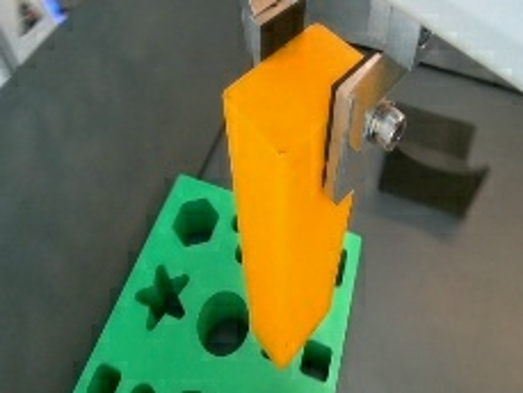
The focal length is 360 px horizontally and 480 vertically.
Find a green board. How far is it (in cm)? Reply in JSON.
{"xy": [174, 382], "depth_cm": 33.3}
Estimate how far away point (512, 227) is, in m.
0.474
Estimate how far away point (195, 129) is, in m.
0.524
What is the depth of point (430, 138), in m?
0.526
